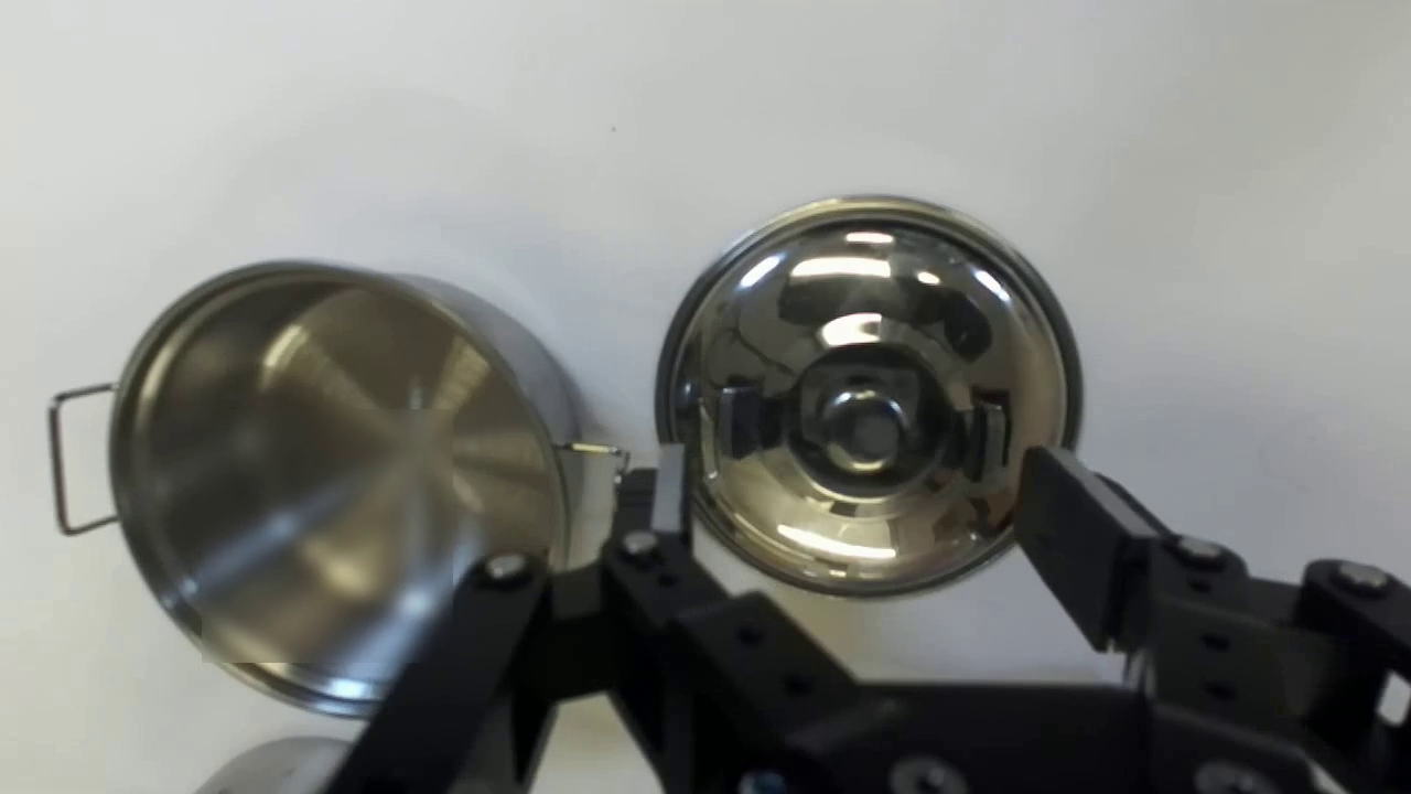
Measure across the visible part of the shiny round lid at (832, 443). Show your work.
Real size ~ 9.3 cm
Opposite edges: (756, 566), (973, 220)
Apparent size = sqrt((973 - 756)**2 + (566 - 220)**2) = 408 px
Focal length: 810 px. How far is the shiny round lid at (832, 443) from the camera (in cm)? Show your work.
Depth = focal length * real size / apparent size = 810 * 9.3 / 408 = 18.5 cm
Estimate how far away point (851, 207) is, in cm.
17.8
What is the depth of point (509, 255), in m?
0.194
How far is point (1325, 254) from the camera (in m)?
0.167
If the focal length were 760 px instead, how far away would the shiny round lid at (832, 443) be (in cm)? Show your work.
Depth = focal length * real size / apparent size = 760 * 9.3 / 408 = 17.3 cm
